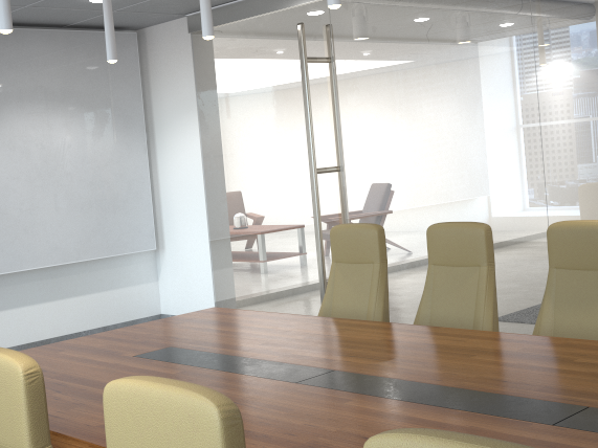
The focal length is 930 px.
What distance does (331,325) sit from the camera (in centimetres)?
543

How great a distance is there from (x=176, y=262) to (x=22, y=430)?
8006mm

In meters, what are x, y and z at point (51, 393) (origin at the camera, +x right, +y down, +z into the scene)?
(-1.14, 0.78, 4.25)

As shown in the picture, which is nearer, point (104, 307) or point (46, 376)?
point (46, 376)

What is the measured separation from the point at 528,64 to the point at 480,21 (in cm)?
55

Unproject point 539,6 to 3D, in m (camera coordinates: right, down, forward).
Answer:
(1.80, -1.63, 7.03)

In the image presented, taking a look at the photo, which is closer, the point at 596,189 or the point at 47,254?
the point at 596,189

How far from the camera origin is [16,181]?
30.2ft

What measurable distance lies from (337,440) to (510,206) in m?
4.51

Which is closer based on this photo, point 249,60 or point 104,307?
point 249,60

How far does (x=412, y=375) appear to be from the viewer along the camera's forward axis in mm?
4100

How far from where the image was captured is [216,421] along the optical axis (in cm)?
192

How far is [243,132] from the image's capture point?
9.42 meters

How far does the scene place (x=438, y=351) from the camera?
453 cm

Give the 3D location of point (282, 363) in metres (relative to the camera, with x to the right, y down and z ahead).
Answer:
(-0.08, 0.67, 4.51)

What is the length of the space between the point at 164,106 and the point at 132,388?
8.44 metres

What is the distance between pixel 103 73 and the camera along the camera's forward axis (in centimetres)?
997

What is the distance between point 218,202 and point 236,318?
4030mm

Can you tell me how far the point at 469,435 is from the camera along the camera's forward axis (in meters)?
1.55

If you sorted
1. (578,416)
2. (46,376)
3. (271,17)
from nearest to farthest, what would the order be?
(578,416) < (46,376) < (271,17)

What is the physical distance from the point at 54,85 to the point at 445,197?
14.2 feet

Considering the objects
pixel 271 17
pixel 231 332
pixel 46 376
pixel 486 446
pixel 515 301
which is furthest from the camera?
pixel 271 17

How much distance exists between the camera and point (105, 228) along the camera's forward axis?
9.98 metres
